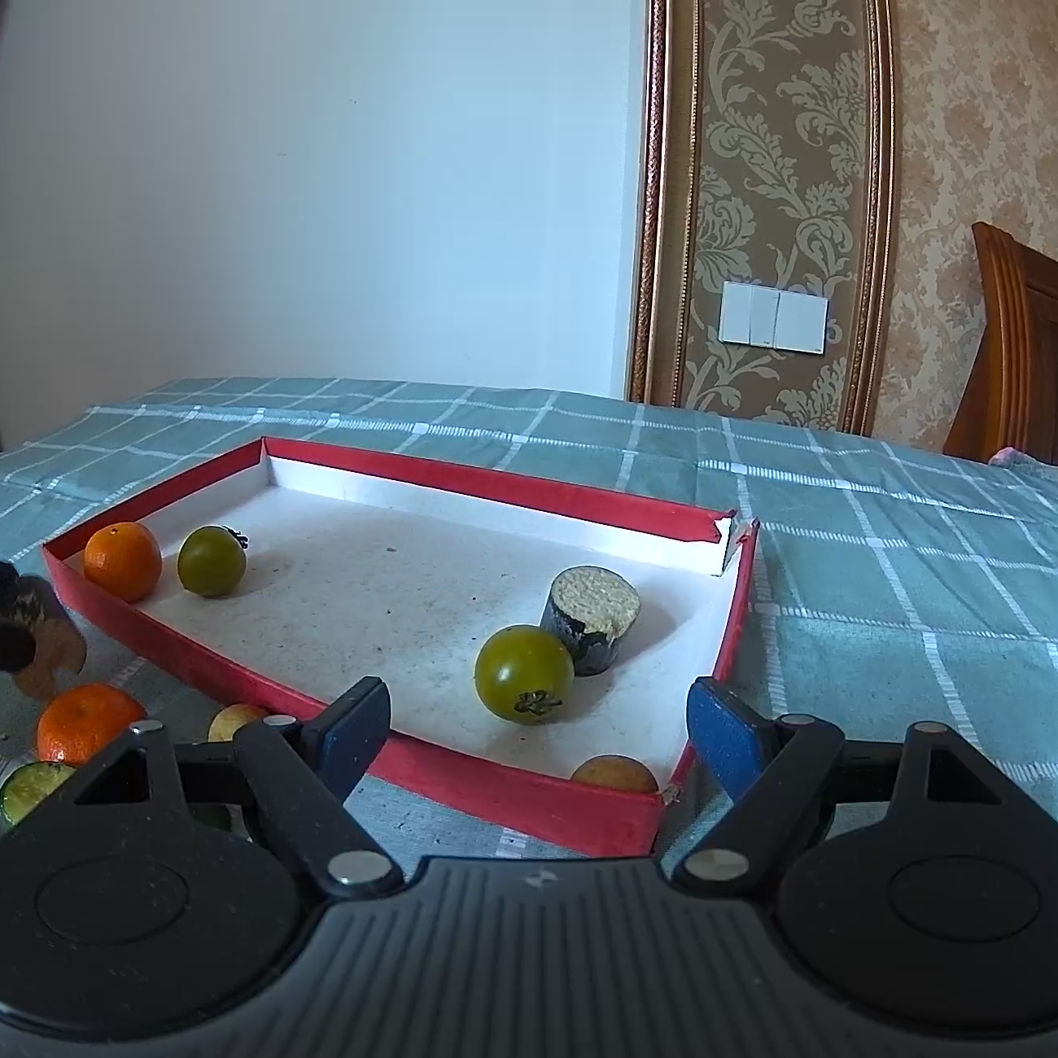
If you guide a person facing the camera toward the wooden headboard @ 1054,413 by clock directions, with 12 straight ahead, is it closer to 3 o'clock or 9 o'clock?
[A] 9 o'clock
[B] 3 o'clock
[A] 9 o'clock
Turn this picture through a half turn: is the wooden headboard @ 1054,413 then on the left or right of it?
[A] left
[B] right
[A] left
